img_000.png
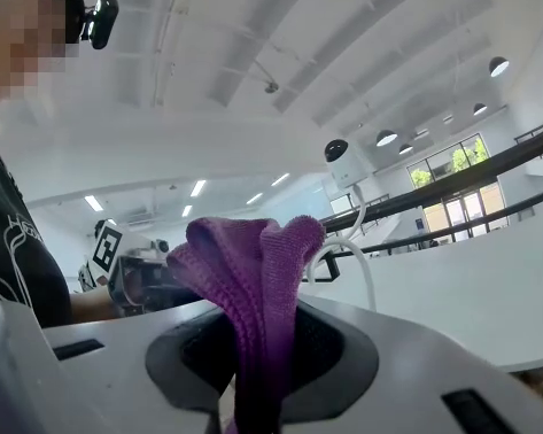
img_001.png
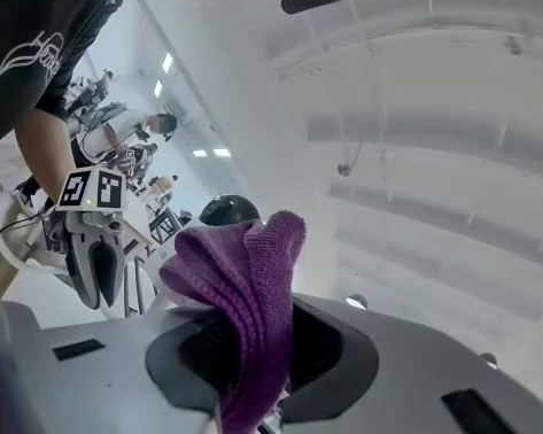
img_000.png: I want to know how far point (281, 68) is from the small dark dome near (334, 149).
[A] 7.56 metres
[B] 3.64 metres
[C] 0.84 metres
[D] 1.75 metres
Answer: [B] 3.64 metres
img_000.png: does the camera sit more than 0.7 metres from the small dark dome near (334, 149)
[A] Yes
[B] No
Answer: [B] No
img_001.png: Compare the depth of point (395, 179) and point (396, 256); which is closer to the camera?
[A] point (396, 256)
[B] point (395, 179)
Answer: [B] point (395, 179)
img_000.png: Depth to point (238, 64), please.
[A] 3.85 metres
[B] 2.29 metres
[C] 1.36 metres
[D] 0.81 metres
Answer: [B] 2.29 metres
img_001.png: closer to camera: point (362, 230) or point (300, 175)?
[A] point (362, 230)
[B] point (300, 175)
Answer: [B] point (300, 175)
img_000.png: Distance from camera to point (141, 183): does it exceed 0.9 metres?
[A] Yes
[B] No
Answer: [A] Yes
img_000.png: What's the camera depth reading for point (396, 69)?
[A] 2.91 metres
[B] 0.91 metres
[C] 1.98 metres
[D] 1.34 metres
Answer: [A] 2.91 metres
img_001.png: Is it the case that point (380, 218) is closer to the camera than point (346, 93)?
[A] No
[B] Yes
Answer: [A] No
